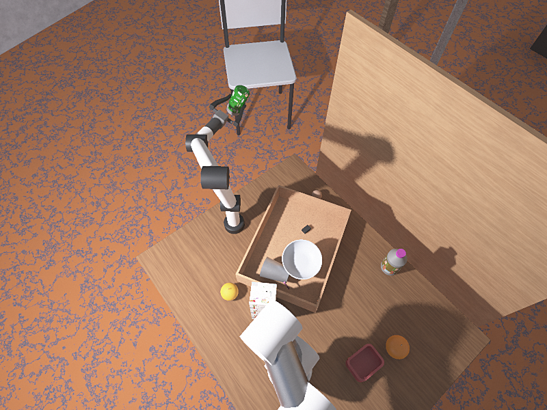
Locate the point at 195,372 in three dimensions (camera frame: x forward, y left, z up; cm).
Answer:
(185.2, 40.0, -86.6)

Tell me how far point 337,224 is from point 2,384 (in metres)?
1.868

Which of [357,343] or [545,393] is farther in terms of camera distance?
[545,393]

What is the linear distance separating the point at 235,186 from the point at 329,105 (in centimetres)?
108.1

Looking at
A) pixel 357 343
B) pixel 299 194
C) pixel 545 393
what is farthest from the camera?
pixel 545 393

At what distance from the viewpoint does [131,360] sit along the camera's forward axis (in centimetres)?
187.8

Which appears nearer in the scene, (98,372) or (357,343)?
(357,343)

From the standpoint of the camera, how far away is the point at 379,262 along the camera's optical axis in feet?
4.411

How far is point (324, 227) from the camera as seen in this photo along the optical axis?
1.414 metres

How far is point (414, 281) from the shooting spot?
1.310 m

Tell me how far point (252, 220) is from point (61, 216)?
5.060 ft

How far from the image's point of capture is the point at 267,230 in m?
1.404

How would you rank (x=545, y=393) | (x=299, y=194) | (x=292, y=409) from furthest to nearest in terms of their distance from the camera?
(x=545, y=393), (x=299, y=194), (x=292, y=409)

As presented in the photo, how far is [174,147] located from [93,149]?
0.575m

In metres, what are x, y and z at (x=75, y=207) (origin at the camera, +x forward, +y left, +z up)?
(2.336, 1.289, -0.016)

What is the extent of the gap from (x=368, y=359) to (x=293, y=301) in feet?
0.999

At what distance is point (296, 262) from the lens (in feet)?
4.196

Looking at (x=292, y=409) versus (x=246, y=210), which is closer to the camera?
(x=292, y=409)

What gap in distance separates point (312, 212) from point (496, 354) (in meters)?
1.363

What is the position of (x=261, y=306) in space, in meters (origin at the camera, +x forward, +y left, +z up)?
(1.076, 0.036, -0.305)

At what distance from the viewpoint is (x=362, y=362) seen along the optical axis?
1168 mm

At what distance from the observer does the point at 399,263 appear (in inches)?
48.53

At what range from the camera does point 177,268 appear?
1325 mm
